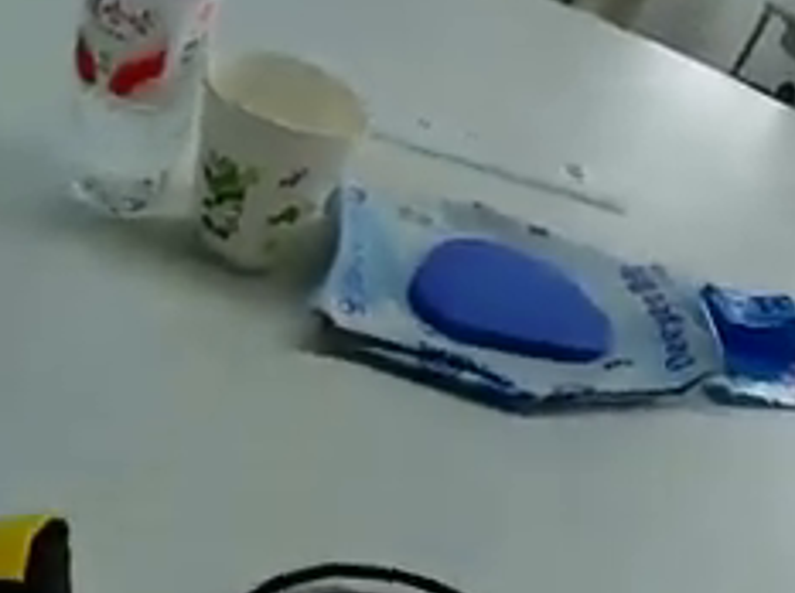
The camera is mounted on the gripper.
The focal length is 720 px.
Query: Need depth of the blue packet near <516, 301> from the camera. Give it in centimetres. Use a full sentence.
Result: In this image, the depth of the blue packet near <516, 301> is roughly 35.6 centimeters.
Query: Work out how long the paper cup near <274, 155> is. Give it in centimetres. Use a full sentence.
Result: Judging from the image, the paper cup near <274, 155> is about 9.5 centimeters long.
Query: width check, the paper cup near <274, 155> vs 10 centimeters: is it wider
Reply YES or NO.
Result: NO
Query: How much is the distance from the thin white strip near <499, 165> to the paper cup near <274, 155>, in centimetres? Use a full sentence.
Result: The Euclidean distance from the thin white strip near <499, 165> to the paper cup near <274, 155> measures 25.3 centimeters.
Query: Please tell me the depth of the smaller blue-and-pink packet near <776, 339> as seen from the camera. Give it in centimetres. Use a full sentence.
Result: The depth of the smaller blue-and-pink packet near <776, 339> is 42.2 centimeters.
